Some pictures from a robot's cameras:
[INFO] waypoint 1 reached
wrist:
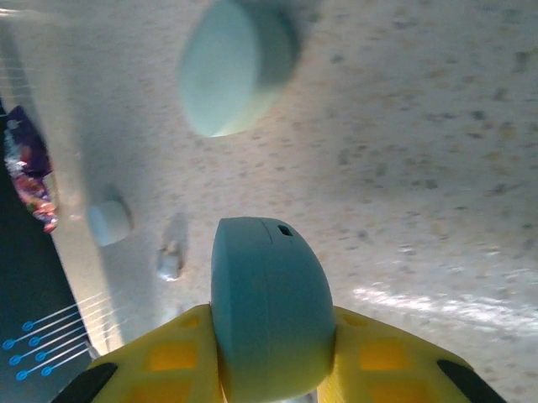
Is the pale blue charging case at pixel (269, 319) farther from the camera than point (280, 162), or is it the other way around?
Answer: That would be point (280, 162).
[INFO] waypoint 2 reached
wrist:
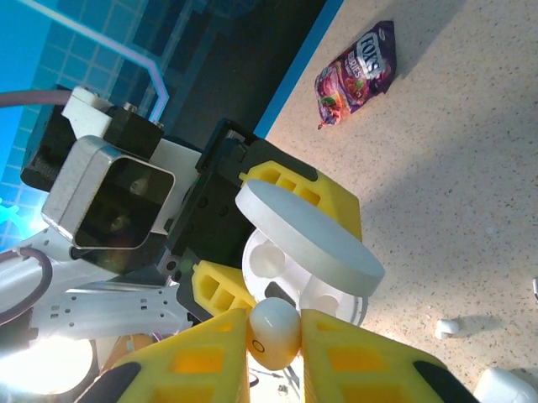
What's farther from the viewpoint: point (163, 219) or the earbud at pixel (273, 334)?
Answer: It would be point (163, 219).
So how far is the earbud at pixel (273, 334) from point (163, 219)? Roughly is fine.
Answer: approx 12 cm
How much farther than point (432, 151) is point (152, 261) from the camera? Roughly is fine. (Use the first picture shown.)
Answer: It's 20 cm deeper.
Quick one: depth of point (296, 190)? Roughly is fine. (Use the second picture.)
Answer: Around 15 cm.
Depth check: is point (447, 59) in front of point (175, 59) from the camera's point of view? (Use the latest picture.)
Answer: Yes
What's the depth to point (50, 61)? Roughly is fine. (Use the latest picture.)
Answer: Point (50, 61) sits about 52 cm away.
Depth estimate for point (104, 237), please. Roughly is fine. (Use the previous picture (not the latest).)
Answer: That's 31 cm.
